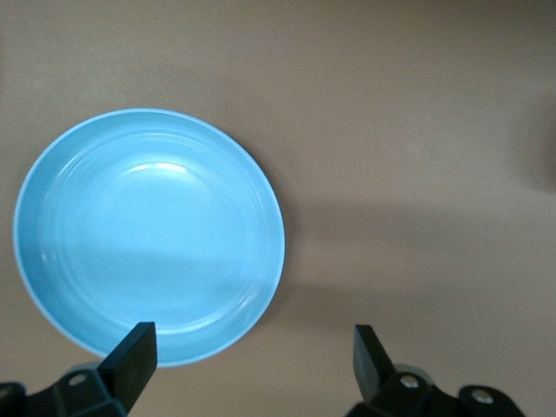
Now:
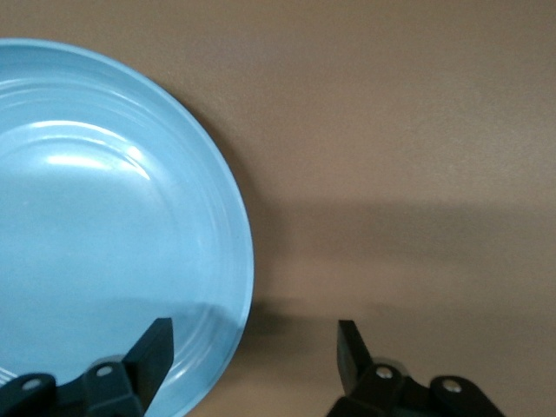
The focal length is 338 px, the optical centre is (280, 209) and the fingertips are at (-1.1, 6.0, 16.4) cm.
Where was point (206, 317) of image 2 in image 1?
[249, 280]
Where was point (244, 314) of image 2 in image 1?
[276, 280]
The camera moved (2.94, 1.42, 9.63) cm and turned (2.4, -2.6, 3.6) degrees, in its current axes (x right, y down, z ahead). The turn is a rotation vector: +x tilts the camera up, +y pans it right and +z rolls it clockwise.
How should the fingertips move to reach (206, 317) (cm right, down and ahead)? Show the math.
Match in image 1: (249, 280)
Lens distortion: small
With the camera's turn undone = (249, 280) rotated by (-2.4, 2.6, -3.6) degrees = (269, 296)
Shift in x = 269 - 206 = 63 px
Pixels from centre = 269 - 280 = -11 px
Depth = (focal length * move right - pixels from centre * move ahead) / shift = (338 * 2.94 - (-11) * 9.63) / 63 = (993.72 - (-105.93)) / 63 = 1099.65 / 63 = 17.5 cm
Right of the camera = (x - centre x) * depth / focal length = (206 - 280) * 17.5 / 338 = -3.8 cm
Down from the camera = (y - centre y) * depth / focal length = (317 - 209) * 17.5 / 338 = 5.6 cm
From the fingertips = (right, down, depth) - fingertips = (-3.8, 5.6, 17.5) - (-1.1, 6.0, 16.4) = (-2.7, -0.4, 1.1) cm
Would closing now pinch that exact spot? maybe
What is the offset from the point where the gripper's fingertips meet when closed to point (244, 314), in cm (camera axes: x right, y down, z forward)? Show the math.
Match in image 1: (276, 280)
Lens distortion: small
With the camera's turn undone = (276, 280) rotated by (-2.4, 2.6, -3.6) degrees = (296, 295)
Shift in x = 296 - 244 = 52 px
Pixels from centre = 296 - 280 = 16 px
Depth = (focal length * move right - pixels from centre * move ahead) / shift = (338 * 2.94 - 16 * 9.63) / 52 = (993.72 - 154.08) / 52 = 839.64 / 52 = 16.1 cm
Right of the camera = (x - centre x) * depth / focal length = (244 - 280) * 16.1 / 338 = -1.7 cm
Down from the camera = (y - centre y) * depth / focal length = (314 - 209) * 16.1 / 338 = 5.0 cm
From the fingertips = (right, down, depth) - fingertips = (-1.7, 5.0, 16.1) - (-1.1, 6.0, 16.4) = (-0.6, -1.0, -0.3) cm
Would closing now pinch that exact spot? yes
